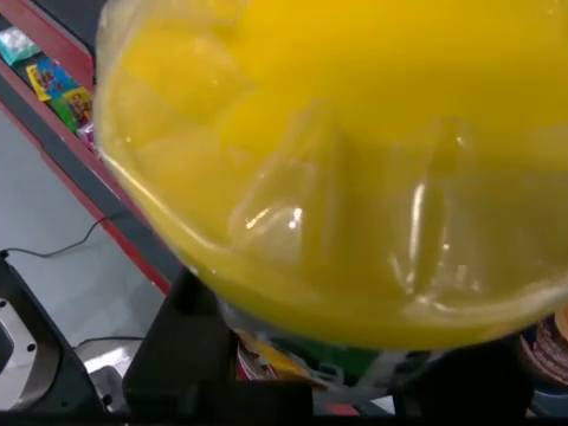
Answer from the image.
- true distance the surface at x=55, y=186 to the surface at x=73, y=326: 0.50 metres
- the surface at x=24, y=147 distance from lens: 1.39 metres
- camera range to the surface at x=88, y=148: 0.84 metres
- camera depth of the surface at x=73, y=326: 1.13 metres
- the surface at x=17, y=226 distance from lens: 1.27 metres
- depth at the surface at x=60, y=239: 1.24 metres
